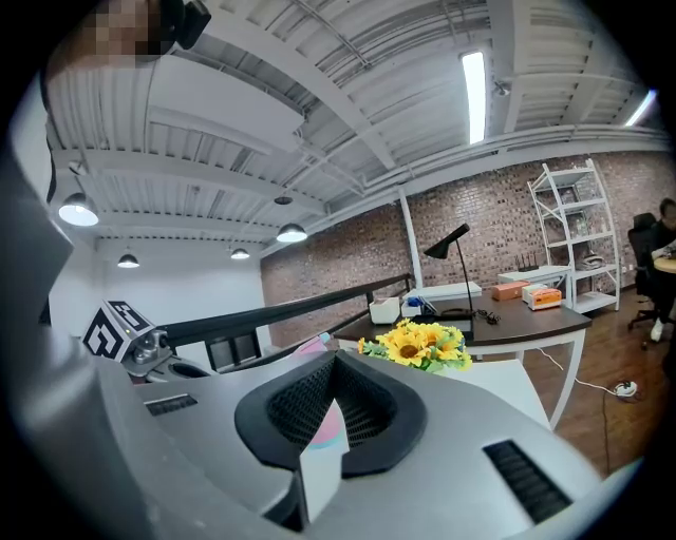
Next: the point at (387, 196) or the point at (266, 148), which is closer to the camera? Reply in plain English.
Answer:
The closer one is the point at (266, 148).
How far is the bottle at (312, 343) from me, looking through this camera, in m? A rough figure will do. Reply in plain English.
Answer:
0.3 meters.
Where along the depth axis is the point at (285, 124), counting from the camera, in m? A rough figure will do. Reply in plain English.
Answer:
The depth is 1.3 meters.
